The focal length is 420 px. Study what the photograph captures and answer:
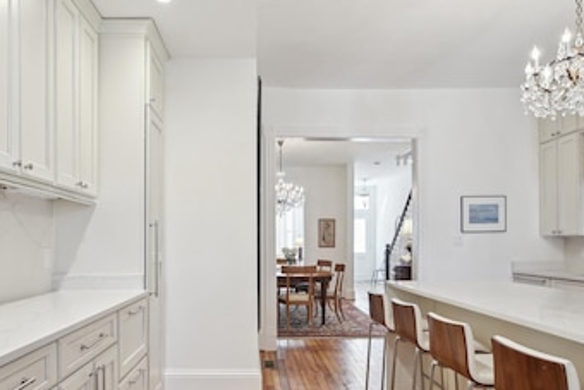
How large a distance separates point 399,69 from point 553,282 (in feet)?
8.72

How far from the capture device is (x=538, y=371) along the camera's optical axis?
136cm

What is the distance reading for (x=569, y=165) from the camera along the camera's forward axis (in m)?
4.64

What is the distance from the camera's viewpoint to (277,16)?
132 inches

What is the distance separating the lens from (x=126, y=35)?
2761 mm

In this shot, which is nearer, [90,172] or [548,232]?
[90,172]

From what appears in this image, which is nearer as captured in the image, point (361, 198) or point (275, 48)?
point (275, 48)

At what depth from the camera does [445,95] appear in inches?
201

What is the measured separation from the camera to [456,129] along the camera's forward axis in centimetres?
509

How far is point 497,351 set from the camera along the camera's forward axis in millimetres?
1585

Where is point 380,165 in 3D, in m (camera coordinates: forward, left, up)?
(9.65, -1.90, 0.59)

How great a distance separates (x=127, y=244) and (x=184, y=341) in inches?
38.0

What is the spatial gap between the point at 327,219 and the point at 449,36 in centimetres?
627

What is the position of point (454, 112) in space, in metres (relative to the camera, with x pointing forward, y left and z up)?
(5.10, -1.81, 0.90)

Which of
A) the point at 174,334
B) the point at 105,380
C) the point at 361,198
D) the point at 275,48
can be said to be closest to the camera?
the point at 105,380

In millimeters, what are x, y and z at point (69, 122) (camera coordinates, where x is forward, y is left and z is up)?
(2242, 1211, 381)

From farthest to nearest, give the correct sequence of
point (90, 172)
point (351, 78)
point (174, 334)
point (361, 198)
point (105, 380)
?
point (361, 198) → point (351, 78) → point (174, 334) → point (90, 172) → point (105, 380)

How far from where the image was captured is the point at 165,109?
326 cm

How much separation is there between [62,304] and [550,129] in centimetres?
505

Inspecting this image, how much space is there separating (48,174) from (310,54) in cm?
270

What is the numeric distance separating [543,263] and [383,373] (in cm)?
295

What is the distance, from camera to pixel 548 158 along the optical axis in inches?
194
